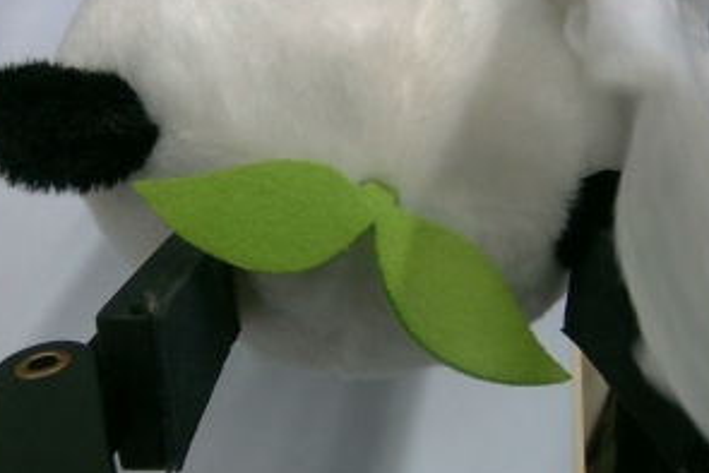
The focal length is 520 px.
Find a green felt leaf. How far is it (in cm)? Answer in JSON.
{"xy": [275, 212], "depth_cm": 7.0}
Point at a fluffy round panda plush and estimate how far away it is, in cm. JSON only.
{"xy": [371, 87], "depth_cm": 8.7}
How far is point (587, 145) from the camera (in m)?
0.074
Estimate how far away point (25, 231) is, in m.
0.227
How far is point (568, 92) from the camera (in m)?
0.074
